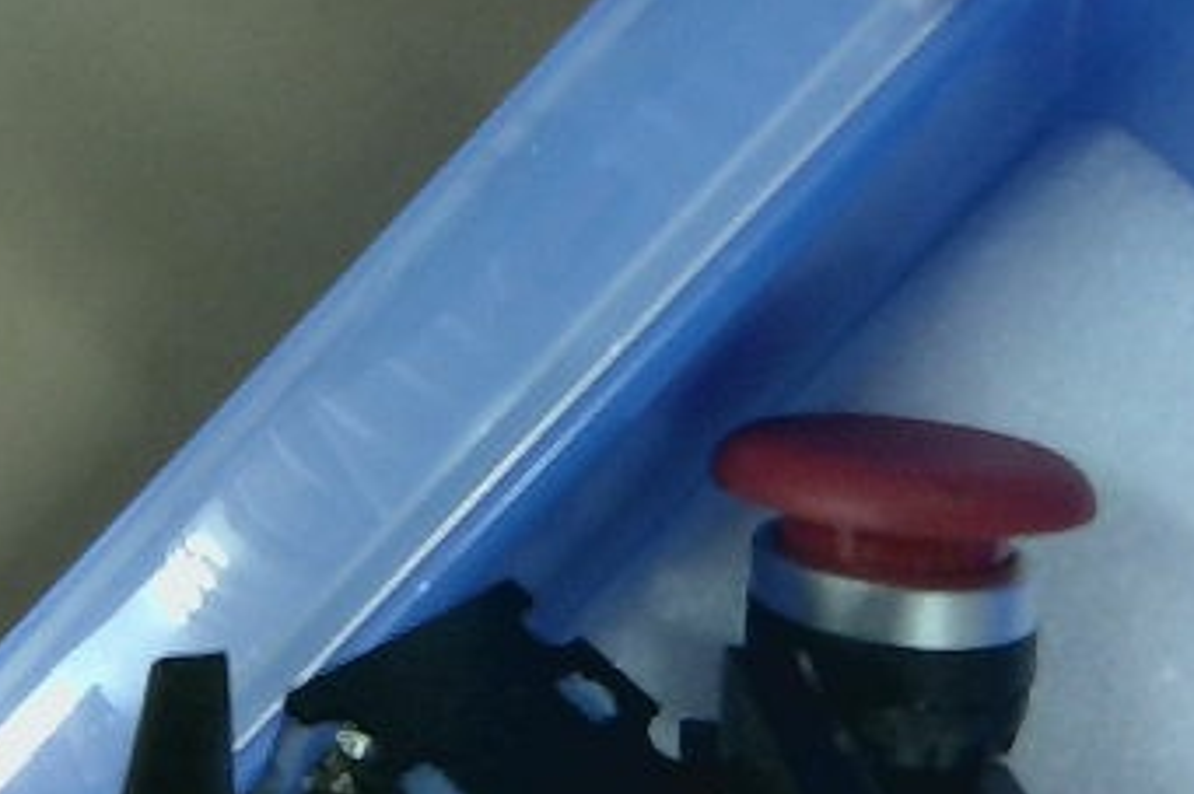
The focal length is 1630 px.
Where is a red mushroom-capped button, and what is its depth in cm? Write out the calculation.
Pixel: (908, 501)
Edge pixels: (720, 481), (1082, 522)
Span in the image = sqrt((1082 - 720)^2 + (522 - 481)^2) = 364 px
Physical span ≈ 3.6 cm
Distance = focal length * physical span / span in the image = 1630 * 3.6 / 364 = 16.1 cm
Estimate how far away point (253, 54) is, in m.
0.236
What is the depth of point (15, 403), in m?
0.243
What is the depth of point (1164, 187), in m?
0.199
